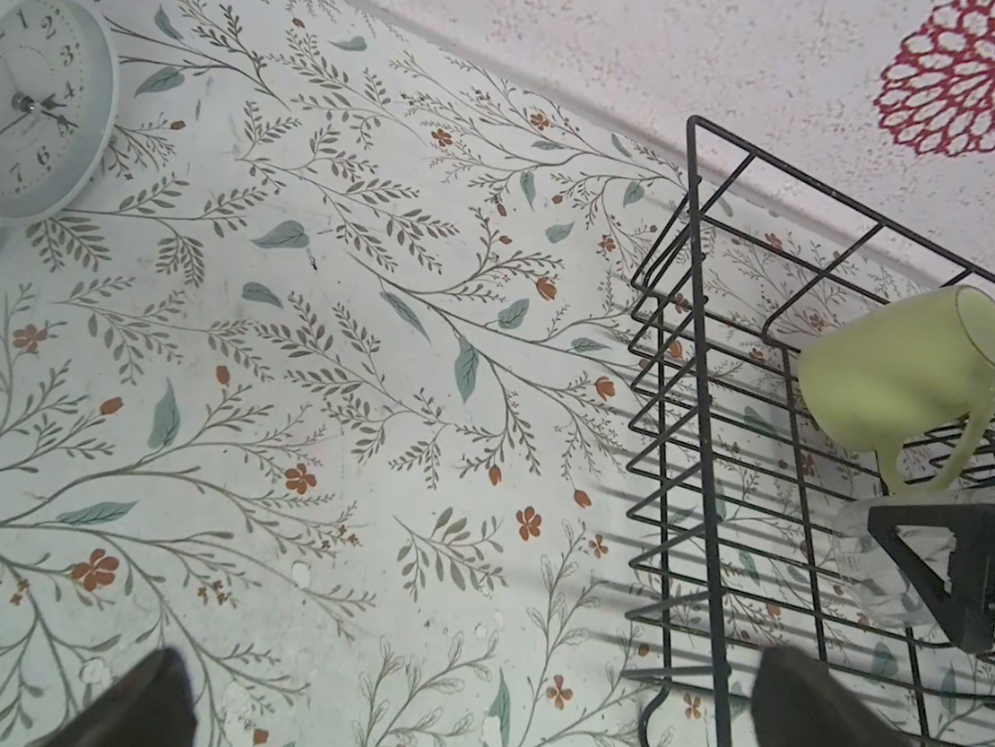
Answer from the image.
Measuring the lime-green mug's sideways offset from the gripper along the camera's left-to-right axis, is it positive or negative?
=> Positive
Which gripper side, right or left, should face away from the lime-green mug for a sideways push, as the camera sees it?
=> Left
